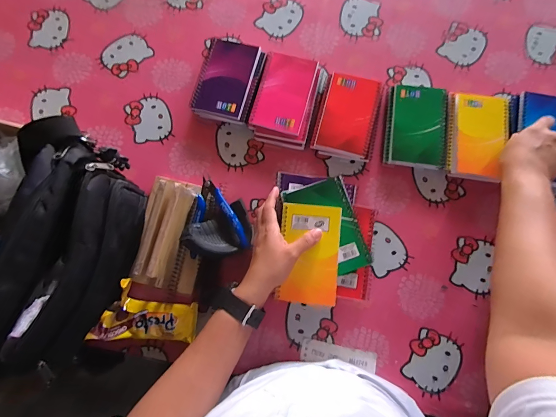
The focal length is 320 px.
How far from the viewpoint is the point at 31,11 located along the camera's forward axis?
576 mm

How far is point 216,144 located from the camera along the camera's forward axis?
0.519 m

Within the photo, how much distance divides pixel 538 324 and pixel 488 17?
540 mm

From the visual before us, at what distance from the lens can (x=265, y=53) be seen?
532 mm

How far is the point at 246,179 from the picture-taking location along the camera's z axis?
0.507 m

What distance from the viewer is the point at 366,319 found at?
46.4cm

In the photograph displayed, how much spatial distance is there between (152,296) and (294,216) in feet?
0.780

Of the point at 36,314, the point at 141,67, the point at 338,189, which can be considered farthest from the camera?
the point at 141,67

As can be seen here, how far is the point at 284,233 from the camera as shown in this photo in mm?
441

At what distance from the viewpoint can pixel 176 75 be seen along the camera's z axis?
21.45 inches

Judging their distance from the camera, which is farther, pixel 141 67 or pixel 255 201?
pixel 141 67

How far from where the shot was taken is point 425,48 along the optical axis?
0.545 meters

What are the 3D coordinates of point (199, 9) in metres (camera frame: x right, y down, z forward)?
(-0.139, -0.356, 0.574)

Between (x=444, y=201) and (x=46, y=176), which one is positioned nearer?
(x=46, y=176)

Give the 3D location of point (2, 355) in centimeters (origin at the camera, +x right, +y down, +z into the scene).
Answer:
(-28.9, 15.5, 34.0)

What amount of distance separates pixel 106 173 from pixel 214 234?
15.9 cm

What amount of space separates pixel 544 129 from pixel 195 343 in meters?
0.533

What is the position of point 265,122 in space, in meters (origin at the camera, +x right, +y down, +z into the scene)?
(-0.019, -0.134, 0.501)

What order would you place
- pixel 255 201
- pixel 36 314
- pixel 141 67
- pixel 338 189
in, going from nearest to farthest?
pixel 36 314, pixel 338 189, pixel 255 201, pixel 141 67

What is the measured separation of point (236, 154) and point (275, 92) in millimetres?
117

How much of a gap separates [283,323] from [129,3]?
2.016 feet

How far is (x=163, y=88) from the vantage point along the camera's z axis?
0.542 meters

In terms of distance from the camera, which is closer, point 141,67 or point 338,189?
point 338,189
